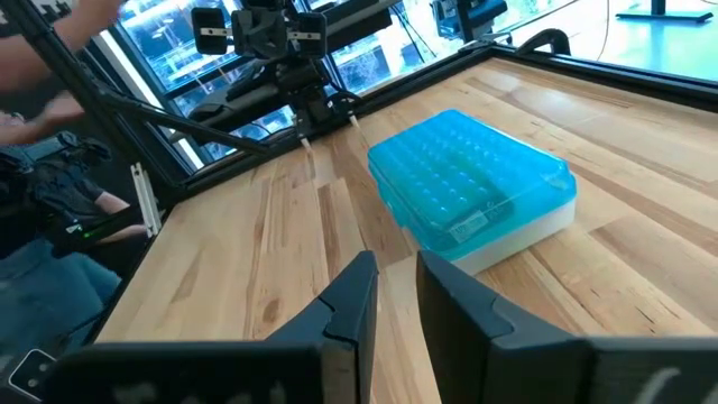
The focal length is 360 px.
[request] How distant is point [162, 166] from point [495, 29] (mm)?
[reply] 3592 mm
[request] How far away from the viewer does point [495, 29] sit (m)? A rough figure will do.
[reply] 3.48 m
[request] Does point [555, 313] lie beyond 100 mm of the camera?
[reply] yes
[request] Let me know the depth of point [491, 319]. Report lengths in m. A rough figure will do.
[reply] 0.06 m
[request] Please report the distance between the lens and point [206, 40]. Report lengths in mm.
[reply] 506 mm
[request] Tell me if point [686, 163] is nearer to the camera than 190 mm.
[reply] no
